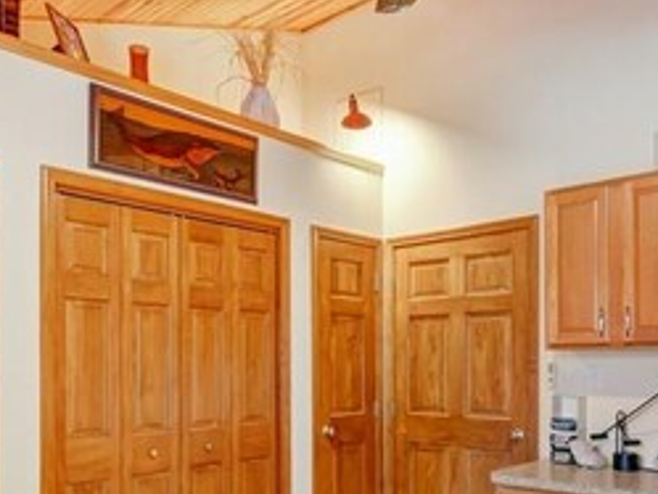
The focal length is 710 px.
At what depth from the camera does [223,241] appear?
11.9 feet

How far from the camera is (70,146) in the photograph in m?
3.08

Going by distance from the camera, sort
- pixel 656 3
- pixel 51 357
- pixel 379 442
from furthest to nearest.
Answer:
pixel 379 442 > pixel 656 3 > pixel 51 357

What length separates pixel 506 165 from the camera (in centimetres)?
403

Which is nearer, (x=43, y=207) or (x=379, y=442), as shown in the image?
(x=43, y=207)

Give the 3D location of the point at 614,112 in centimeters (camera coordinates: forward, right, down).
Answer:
(361, 141, -63)

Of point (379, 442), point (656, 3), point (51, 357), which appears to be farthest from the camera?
point (379, 442)

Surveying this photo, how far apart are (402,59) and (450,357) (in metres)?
1.87

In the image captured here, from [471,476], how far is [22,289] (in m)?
2.56

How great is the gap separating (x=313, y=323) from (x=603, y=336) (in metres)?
1.57

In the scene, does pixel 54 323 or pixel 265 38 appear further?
pixel 265 38

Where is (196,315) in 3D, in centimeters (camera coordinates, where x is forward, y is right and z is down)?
(345, -64, 35)

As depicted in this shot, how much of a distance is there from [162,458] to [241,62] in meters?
2.76

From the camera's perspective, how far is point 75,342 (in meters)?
2.98

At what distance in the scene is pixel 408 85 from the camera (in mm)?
4559

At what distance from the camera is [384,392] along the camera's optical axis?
14.3ft

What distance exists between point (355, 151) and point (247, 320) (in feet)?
5.10

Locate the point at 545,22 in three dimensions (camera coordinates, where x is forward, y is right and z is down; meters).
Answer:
(3.97, 1.15, -1.14)

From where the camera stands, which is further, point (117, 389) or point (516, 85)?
point (516, 85)

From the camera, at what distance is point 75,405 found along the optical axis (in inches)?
116

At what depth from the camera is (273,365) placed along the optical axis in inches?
149

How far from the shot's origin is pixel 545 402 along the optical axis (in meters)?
3.64

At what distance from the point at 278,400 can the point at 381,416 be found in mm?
866
